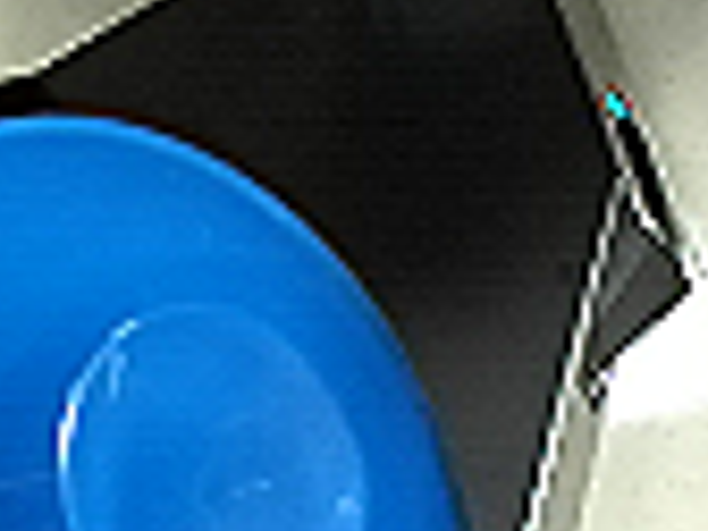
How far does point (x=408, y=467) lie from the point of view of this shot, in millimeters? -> Approximately 153 mm.
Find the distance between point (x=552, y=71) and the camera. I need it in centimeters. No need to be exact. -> 42 cm.
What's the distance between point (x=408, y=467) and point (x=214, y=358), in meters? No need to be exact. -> 0.06 m
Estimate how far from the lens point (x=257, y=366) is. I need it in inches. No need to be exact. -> About 7 in.
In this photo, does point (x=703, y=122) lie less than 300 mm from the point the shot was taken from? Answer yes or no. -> No
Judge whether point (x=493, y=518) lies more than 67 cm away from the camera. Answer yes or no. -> No
